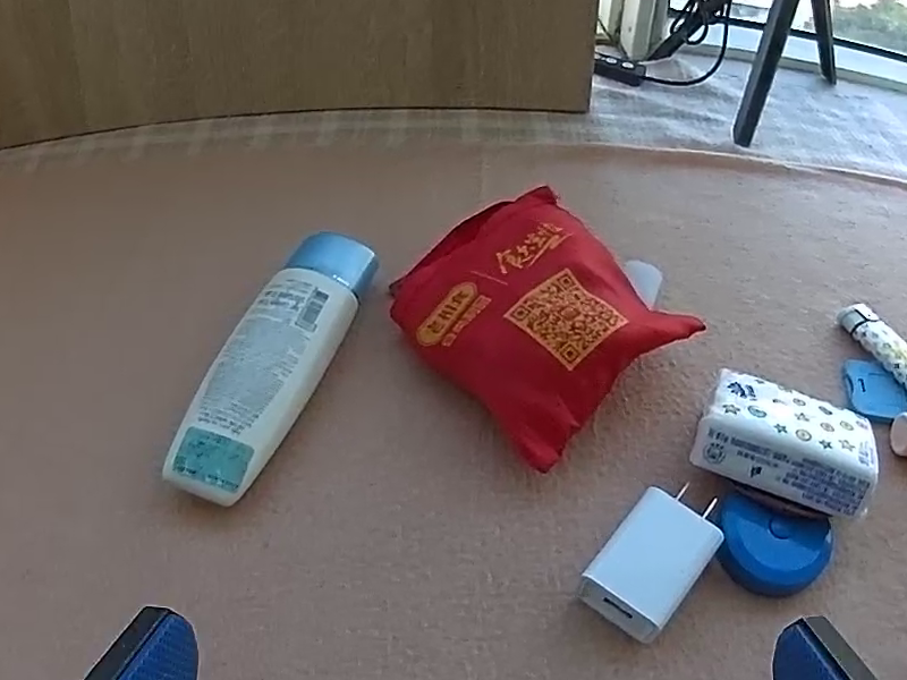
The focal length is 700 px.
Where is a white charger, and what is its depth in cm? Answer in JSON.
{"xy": [662, 544], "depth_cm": 24.4}
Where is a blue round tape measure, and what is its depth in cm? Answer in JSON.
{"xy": [776, 554], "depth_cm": 25.1}
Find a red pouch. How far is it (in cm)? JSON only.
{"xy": [524, 308], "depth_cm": 27.8}
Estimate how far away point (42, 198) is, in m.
0.403
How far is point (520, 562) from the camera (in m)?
0.262
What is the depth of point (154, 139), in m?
0.441
